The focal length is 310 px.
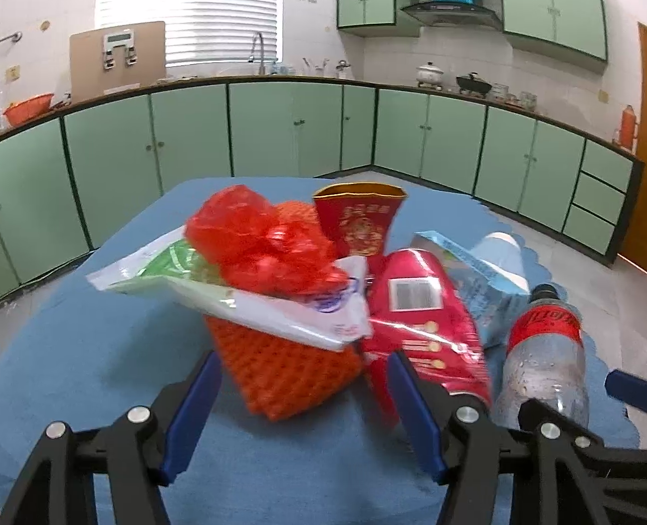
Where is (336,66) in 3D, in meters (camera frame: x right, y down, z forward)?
(0.151, -1.852, 2.459)

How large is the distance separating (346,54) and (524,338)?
3.194 meters

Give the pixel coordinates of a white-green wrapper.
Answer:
[224, 292]

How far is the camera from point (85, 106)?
0.913 metres

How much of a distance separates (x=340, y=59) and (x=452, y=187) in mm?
1640

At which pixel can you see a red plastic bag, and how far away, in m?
(254, 237), 0.179 m

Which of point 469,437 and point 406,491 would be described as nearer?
point 469,437

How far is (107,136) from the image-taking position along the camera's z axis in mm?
1054

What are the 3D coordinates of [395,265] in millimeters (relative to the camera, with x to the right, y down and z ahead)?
(55, 2, 227)

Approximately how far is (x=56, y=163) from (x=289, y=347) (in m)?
1.456

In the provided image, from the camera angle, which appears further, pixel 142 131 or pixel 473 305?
pixel 142 131

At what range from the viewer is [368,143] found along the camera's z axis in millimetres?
2484

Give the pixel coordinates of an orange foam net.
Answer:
(289, 377)

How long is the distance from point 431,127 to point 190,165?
5.729 ft

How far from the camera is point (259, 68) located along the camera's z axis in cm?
194.4

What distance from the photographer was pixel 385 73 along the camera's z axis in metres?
2.656

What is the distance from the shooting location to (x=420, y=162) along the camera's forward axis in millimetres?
2300

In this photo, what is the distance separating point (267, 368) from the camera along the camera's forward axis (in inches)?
6.01

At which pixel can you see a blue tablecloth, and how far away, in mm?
[104,352], 186 mm

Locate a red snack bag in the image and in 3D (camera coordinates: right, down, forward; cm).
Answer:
(423, 312), at (7.0, 3.4, 20.2)

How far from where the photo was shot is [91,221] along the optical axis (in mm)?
1146

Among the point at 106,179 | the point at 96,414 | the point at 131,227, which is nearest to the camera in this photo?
the point at 96,414
